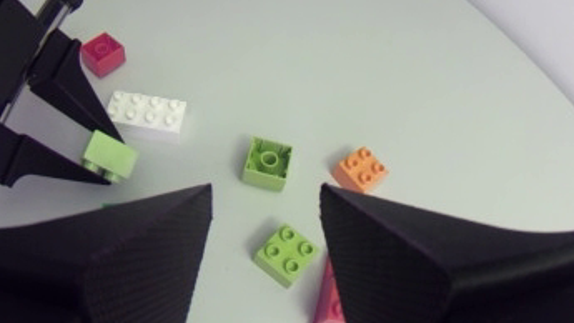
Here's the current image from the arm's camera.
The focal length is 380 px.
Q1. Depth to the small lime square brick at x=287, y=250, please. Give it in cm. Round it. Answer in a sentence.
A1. In this image, the depth of the small lime square brick at x=287, y=250 is roughly 25 cm.

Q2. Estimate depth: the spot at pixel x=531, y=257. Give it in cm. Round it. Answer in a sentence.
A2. The distance from the camera to the spot at pixel x=531, y=257 is 6 cm.

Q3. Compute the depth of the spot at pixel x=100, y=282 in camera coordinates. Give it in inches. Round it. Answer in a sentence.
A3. From the lens, the spot at pixel x=100, y=282 is about 2 in away.

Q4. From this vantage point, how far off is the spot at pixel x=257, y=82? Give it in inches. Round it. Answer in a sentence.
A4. Relative to the camera, the spot at pixel x=257, y=82 sits at a depth of 14 in.

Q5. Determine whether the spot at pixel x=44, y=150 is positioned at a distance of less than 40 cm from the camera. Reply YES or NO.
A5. YES

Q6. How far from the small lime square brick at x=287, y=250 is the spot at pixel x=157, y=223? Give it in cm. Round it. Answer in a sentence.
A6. Taking depth into account, the spot at pixel x=157, y=223 and the small lime square brick at x=287, y=250 are 17 cm apart.

